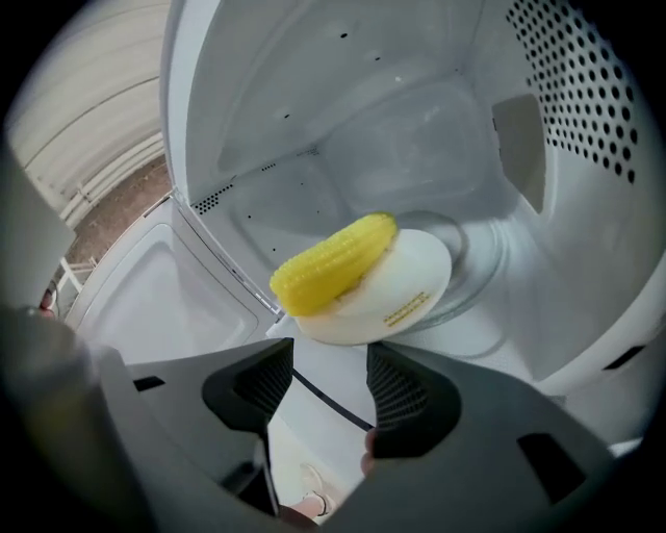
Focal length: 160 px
Q1. Estimate the distance from the camera to the spot at pixel [344, 208].
A1. 327 millimeters

Q2. In this picture, how far from the camera is the spot at pixel [240, 224]?
A2. 196 millimeters

Q3. camera to the spot at pixel [393, 206] distance pls
A3. 269 millimeters

Q4. Which object has the greater depth, the spot at pixel [247, 306] or the spot at pixel [207, 296]?
A4. The spot at pixel [247, 306]

Q5. How far apart, point to point, are the spot at pixel [344, 208] and the spot at pixel [207, 296]?
A5. 294 millimeters

Q6. How much farther off is the spot at pixel [202, 286] than the spot at pixel [455, 249]?
A6. 33 millimeters

